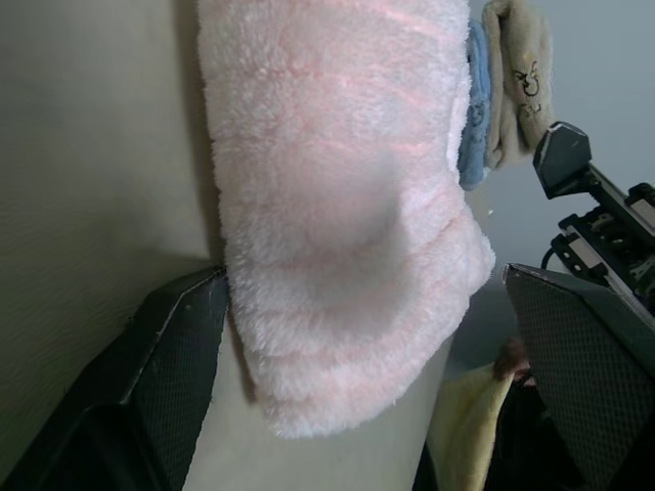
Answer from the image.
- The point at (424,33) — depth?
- 9.4 centimetres
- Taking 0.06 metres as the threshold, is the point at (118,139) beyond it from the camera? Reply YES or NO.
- YES
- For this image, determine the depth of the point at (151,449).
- 6.2 centimetres
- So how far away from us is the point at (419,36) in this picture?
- 9.2 centimetres
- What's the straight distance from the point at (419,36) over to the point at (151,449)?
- 9.9 centimetres
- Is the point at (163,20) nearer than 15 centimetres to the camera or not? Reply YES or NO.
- YES
